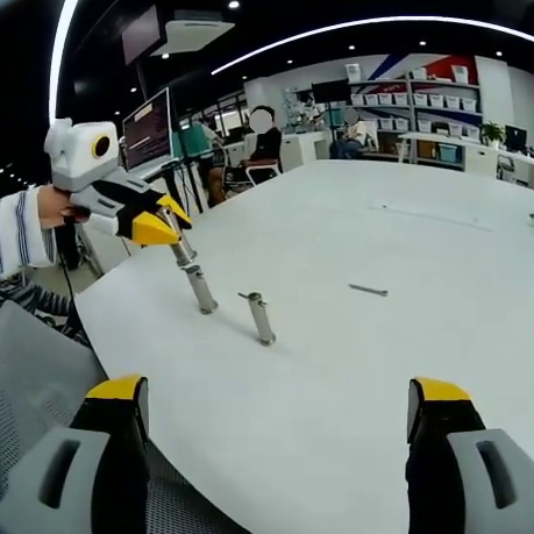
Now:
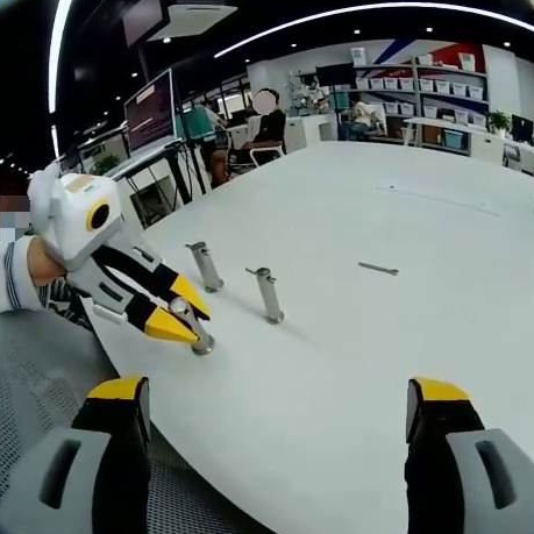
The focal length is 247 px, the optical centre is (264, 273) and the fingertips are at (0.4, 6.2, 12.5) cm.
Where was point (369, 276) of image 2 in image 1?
[361, 296]
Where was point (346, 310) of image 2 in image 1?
[337, 330]
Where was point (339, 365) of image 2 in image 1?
[330, 384]
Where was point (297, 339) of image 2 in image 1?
[290, 359]
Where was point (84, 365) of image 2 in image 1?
[81, 381]
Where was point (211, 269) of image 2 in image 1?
[205, 291]
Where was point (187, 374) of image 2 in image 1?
[182, 390]
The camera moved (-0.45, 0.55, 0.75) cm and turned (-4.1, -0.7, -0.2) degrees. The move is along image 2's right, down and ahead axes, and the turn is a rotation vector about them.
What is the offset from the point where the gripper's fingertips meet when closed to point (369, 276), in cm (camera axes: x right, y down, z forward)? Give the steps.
In image 1: (361, 296)
Lens distortion: small
Corrected for the turn = (361, 296) rotated by (4.1, 0.7, 0.2) degrees = (364, 279)
Parallax in x = 364 - 369 = -5 px, too small to triangulate
Estimated depth ~ 27.5 cm
Right of the camera ~ 12.4 cm
Down from the camera ~ 0.4 cm
From the fingertips = (right, down, depth) - fingertips = (12.4, 0.4, 27.5) - (0.4, 6.2, 12.5) = (12.0, -5.8, 15.0) cm
Would closing now pinch that exact spot? no
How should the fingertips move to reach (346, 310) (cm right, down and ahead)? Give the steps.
In image 1: (337, 330)
Lens distortion: small
Corrected for the turn = (337, 330) rotated by (4.1, 0.7, 0.2) degrees = (339, 312)
Parallax in x = 339 - 346 = -7 px, too small to triangulate
Estimated depth ~ 24.5 cm
Right of the camera ~ 8.4 cm
Down from the camera ~ 3.8 cm
From the fingertips = (right, down, depth) - fingertips = (8.4, 3.8, 24.5) - (0.4, 6.2, 12.5) = (8.0, -2.4, 12.0) cm
Would closing now pinch that exact spot? no
